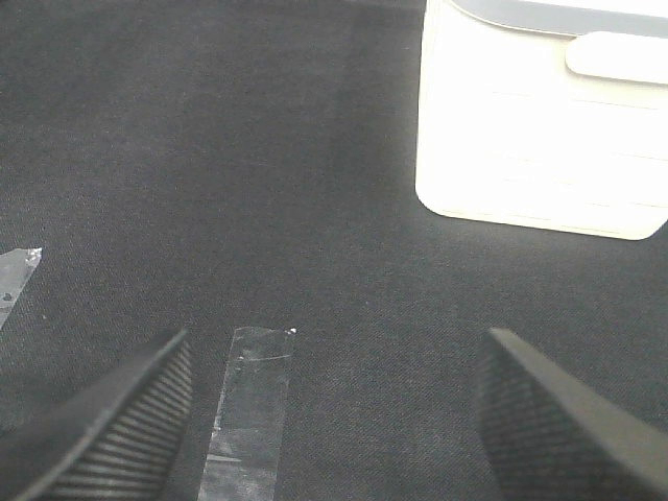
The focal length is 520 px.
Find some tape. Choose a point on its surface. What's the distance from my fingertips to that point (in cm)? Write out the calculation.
Where the fingertips would meet: pixel (335, 368), depth ≈ 12.0 cm
Tape: pixel (252, 406), depth ≈ 35.4 cm
Forward = object depth − fingertip depth = 35.4 − 12.0 = 23.4 cm
Right of the fingertips ≈ -5.6 cm
Down from the fingertips ≈ 8.6 cm
Total distance = √(forward² + right² + down²) = √(23.4² + (-5.6)² + 8.6²) = 25.6 cm
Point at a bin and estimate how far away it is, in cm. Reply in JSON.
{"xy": [542, 125], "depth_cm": 35.9}
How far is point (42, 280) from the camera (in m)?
0.409
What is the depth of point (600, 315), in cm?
40.9
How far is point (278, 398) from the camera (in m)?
0.359
